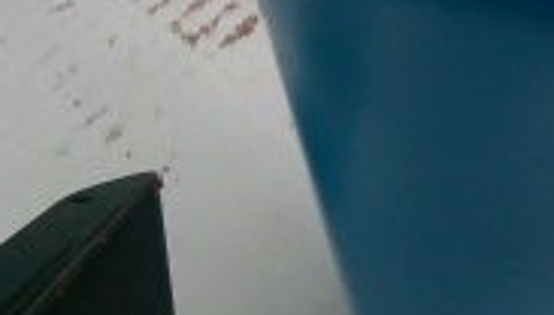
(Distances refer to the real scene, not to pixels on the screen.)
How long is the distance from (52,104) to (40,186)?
0.100ft

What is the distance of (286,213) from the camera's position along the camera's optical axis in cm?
19.3

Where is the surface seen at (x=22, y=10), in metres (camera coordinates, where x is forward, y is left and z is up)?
(0.258, 0.089, 0.053)

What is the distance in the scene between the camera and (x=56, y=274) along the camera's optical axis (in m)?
0.075

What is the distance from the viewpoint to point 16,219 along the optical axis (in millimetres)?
210

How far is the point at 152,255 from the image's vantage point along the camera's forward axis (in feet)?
0.304

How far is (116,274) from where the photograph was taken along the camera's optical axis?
0.276 ft

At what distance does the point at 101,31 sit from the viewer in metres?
0.245

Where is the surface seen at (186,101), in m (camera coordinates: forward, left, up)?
(0.222, 0.028, 0.018)

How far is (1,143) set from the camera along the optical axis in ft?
0.742

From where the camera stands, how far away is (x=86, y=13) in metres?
0.251

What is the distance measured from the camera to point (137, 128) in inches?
8.63

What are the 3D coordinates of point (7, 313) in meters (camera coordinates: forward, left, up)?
(0.069, 0.025, -0.015)

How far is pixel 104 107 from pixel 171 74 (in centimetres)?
2.3

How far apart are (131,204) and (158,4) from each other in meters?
0.172
